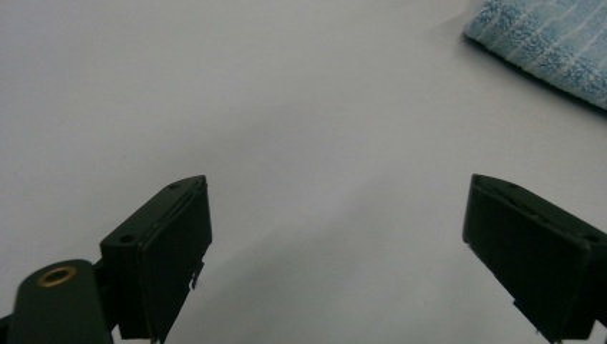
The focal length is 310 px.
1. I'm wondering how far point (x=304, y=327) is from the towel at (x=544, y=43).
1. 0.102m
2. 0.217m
2. 0.217m
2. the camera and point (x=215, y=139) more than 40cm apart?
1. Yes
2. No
2. No
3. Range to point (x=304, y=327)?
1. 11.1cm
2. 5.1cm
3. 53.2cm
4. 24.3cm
1. 11.1cm
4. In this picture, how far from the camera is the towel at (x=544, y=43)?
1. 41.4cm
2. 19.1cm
2. 19.1cm
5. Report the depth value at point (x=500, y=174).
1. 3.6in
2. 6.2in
2. 6.2in
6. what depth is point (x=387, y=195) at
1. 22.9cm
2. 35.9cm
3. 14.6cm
3. 14.6cm
